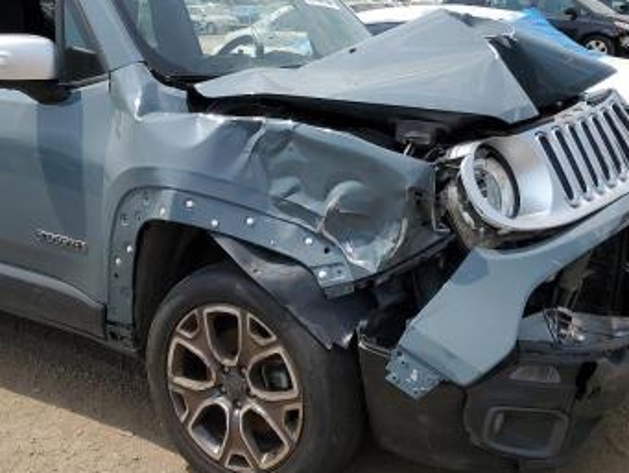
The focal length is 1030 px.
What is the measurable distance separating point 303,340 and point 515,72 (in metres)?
1.22

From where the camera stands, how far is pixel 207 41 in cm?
403

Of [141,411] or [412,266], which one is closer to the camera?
[412,266]

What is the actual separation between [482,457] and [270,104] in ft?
4.44

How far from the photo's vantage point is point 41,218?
3.97m

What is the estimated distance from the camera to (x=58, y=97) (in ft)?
12.7

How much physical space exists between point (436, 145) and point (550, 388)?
2.69ft

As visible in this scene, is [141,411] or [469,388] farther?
[141,411]

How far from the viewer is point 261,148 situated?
11.0ft

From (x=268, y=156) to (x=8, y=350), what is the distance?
7.52 feet

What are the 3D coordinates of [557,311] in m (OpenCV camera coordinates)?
(0.74, 0.23, 3.23)

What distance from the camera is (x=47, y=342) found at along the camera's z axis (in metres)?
5.07

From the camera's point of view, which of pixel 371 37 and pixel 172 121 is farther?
pixel 371 37

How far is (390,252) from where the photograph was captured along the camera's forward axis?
3116mm

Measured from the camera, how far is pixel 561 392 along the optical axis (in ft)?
10.3

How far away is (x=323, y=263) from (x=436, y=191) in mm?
407

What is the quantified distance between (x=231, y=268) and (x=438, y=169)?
0.80 meters

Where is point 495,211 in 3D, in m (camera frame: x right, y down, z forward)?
(0.53, -0.07, 3.10)

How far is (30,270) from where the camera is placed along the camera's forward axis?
409 centimetres

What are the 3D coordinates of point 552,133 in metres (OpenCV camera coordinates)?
(0.78, -0.34, 3.45)

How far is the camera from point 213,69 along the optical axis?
3903 mm
